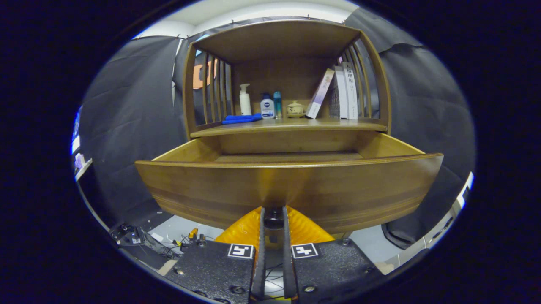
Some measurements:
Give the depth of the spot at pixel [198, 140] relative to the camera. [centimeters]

It's 33.2cm away.

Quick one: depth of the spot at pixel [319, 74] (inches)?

I'd estimate 19.7in.

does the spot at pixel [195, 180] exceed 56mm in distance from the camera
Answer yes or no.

yes

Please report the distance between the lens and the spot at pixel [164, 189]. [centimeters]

The depth is 15.6cm.

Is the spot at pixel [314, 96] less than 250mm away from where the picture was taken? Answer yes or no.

no

